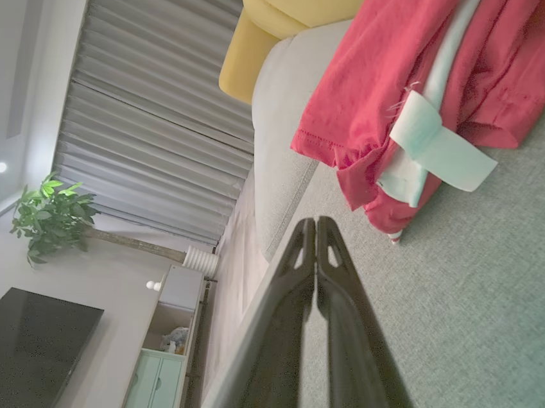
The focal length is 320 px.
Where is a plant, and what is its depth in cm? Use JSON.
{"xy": [52, 219], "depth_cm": 280.9}
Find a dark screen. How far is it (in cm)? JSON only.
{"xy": [11, 344], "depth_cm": 205.3}
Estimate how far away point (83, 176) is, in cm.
359.8
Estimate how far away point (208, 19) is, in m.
3.170
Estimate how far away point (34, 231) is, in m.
2.898
